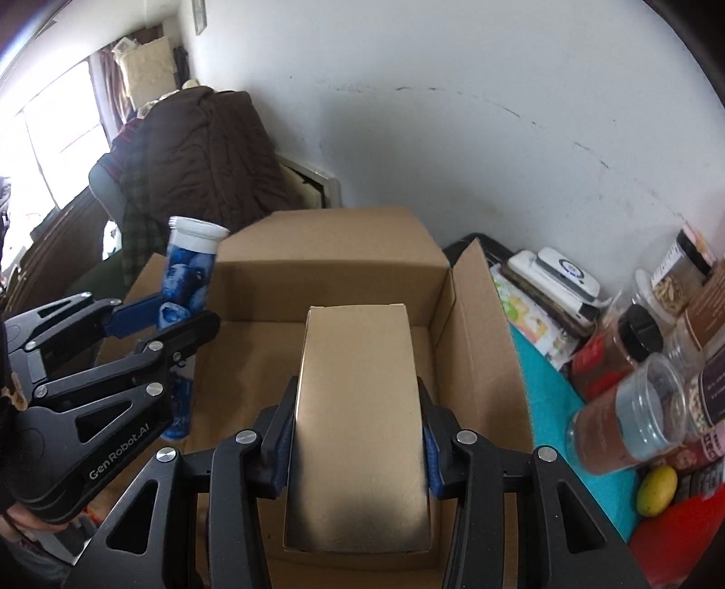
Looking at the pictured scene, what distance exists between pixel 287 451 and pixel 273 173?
705mm

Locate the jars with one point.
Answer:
(635, 407)

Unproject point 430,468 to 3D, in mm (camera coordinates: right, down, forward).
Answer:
(22, 48, 72)

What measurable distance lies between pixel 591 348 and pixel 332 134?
681 mm

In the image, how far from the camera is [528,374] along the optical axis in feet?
0.797

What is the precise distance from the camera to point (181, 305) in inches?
4.96

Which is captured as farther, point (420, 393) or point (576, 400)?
point (576, 400)

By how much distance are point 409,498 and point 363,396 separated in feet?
0.124

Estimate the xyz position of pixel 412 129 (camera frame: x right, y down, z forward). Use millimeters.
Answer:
(95, -313, 407)

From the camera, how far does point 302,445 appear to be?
8.2cm

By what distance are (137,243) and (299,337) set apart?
20.84 inches

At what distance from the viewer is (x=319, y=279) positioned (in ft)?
0.763

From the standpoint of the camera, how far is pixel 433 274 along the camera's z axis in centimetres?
22.2

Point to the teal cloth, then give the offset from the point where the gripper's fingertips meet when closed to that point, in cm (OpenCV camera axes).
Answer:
[543, 376], offset (19.4, 3.4, 11.0)

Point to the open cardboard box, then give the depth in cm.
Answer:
(471, 317), 17.4 cm

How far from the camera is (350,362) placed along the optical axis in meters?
0.097

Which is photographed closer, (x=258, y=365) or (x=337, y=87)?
(x=258, y=365)

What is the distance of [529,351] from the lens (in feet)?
0.851

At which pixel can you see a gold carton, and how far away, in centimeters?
(357, 407), 8.8 centimeters

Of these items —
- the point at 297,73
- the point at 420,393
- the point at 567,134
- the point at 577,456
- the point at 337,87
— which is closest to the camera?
the point at 420,393

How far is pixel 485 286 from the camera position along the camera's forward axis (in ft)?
0.531
